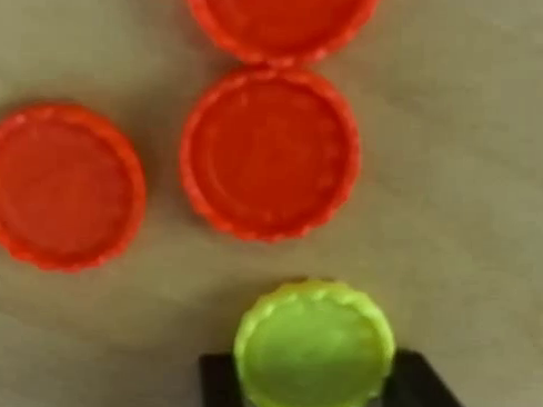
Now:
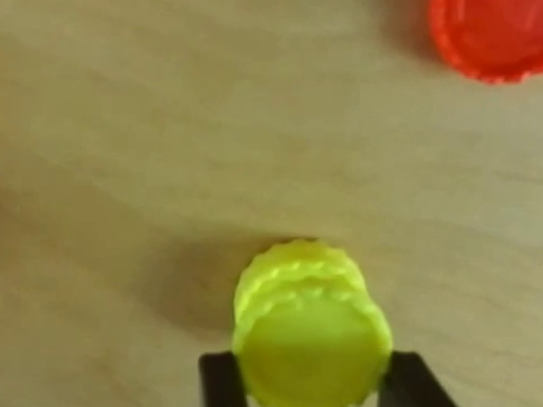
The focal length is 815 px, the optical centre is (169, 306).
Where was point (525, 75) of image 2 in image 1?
out of view
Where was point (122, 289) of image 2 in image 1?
out of view
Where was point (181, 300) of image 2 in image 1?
out of view
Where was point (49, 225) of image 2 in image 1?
[484, 122]
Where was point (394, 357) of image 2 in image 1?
on the gripper
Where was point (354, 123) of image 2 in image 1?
out of view
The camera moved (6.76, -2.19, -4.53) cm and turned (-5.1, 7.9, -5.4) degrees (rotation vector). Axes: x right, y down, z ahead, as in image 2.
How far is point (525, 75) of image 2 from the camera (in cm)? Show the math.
Same point in image 1: out of view, so can't triangulate
Depth ≈ 16.4 cm
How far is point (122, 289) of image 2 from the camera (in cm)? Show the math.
Same point in image 1: out of view, so can't triangulate
Depth ≈ 20.5 cm
